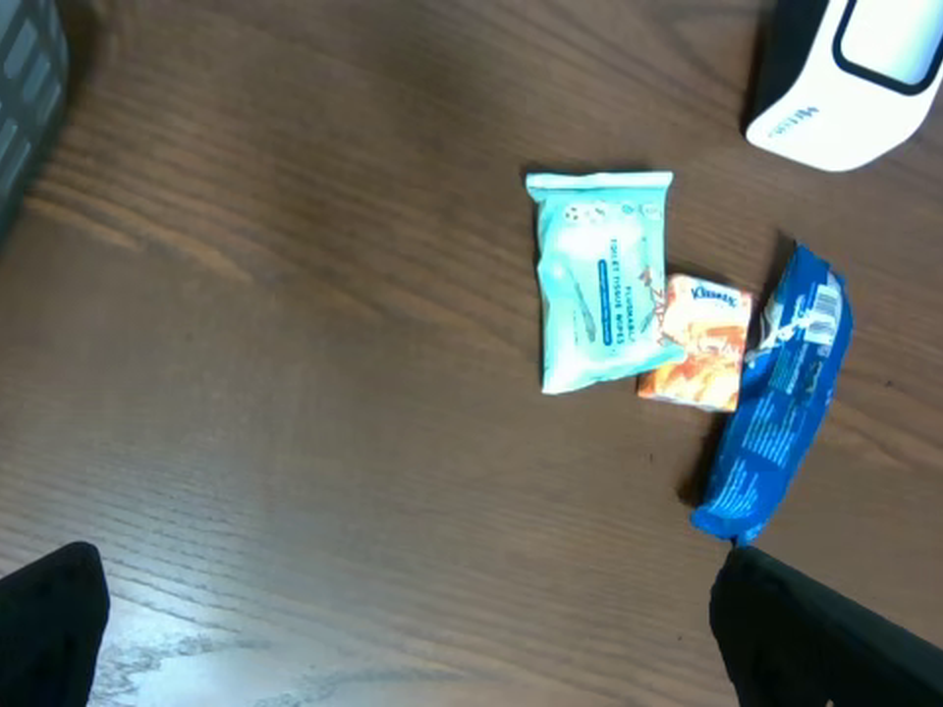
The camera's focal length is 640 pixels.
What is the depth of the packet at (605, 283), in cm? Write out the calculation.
Physical size ≈ 12.3 cm
Edge pixels: (599, 174), (611, 380)
Size in pixels = √((611 - 599)² + (380 - 174)²) = 206 px
Depth = focal length × physical size / size in pixels = 640 × 12.3 / 206 = 38.2 cm
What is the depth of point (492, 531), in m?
0.369
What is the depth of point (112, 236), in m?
0.334
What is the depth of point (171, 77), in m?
0.346
